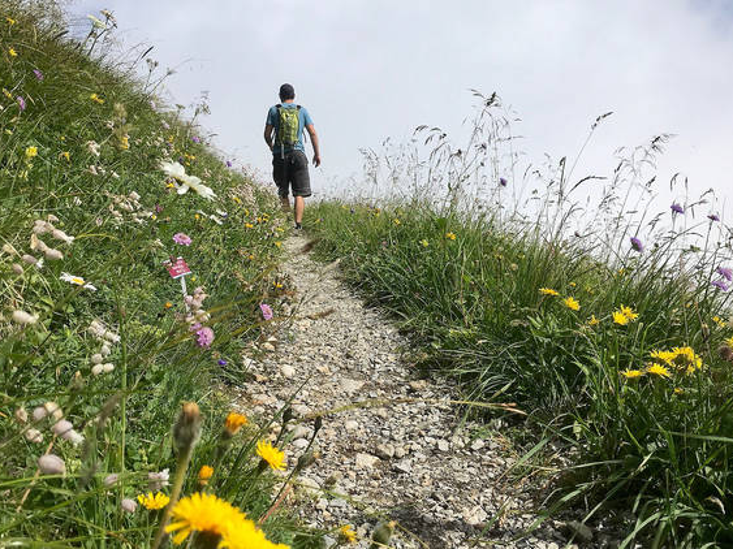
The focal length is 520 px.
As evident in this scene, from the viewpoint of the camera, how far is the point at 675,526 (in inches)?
82.3

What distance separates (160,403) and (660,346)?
2.84 metres

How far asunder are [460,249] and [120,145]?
299cm

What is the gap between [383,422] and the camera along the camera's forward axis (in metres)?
3.06

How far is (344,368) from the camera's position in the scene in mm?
3731

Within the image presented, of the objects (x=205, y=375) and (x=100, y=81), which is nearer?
(x=205, y=375)

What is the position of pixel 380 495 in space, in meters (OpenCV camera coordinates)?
(0.06, 1.03, 2.44)

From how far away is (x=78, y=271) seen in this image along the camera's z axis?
8.11 feet

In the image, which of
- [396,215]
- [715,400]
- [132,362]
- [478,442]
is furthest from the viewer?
[396,215]

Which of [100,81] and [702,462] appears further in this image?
[100,81]

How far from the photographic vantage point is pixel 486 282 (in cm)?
411

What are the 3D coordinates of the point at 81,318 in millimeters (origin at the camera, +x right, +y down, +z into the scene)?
(-1331, 204, 2390)

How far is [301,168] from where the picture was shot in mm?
9023

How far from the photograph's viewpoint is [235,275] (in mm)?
3901

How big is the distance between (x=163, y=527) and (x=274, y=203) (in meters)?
8.16

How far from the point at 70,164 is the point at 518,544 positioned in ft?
11.3

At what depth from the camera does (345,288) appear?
18.8 ft

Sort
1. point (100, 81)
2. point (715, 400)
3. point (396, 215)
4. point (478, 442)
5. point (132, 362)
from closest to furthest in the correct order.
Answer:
1. point (132, 362)
2. point (715, 400)
3. point (478, 442)
4. point (100, 81)
5. point (396, 215)

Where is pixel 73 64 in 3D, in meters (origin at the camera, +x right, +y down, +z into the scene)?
(-2.94, -2.11, 5.13)

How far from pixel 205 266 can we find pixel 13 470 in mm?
2452

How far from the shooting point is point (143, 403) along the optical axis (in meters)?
2.09

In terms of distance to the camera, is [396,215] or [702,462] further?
[396,215]

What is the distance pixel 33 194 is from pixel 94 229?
33 centimetres
